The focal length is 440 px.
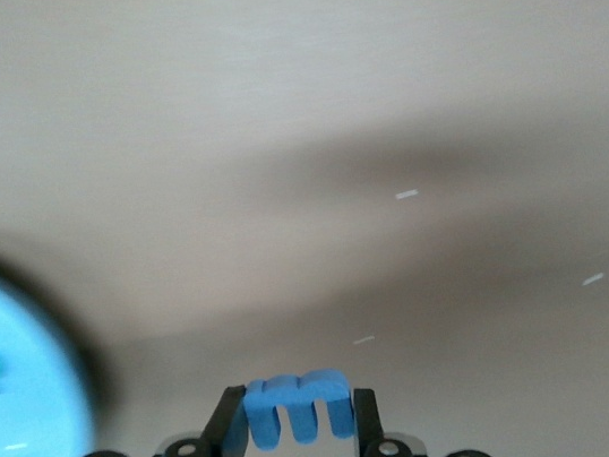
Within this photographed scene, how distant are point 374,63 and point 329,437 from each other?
21.4 centimetres

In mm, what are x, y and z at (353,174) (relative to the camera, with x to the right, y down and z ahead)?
(25, -27, 219)

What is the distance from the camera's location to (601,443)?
244 mm

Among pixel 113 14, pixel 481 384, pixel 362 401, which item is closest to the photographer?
pixel 362 401

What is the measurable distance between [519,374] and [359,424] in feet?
0.502

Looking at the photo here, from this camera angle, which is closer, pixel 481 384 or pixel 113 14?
pixel 113 14

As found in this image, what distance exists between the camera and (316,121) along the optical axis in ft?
0.704

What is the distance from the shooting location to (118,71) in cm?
22.0

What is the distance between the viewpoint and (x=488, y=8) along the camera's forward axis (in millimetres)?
192

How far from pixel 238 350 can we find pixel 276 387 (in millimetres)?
112

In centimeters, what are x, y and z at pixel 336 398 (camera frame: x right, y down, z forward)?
(1.1, 5.7, 14.5)

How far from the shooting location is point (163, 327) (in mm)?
256

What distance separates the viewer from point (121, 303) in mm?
255

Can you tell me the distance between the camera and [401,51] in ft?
0.660

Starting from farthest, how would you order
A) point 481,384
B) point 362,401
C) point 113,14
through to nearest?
point 481,384, point 113,14, point 362,401

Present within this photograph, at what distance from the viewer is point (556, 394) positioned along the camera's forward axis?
23.9cm

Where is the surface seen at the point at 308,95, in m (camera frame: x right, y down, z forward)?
(0.002, -0.063, 0.212)

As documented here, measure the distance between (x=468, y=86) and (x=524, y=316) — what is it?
0.124 meters

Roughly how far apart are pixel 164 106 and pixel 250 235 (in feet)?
0.252

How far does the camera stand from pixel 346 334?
0.800 ft

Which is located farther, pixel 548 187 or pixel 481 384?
pixel 481 384

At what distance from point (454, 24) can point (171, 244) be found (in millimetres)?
178

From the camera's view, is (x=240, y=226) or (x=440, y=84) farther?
(x=240, y=226)
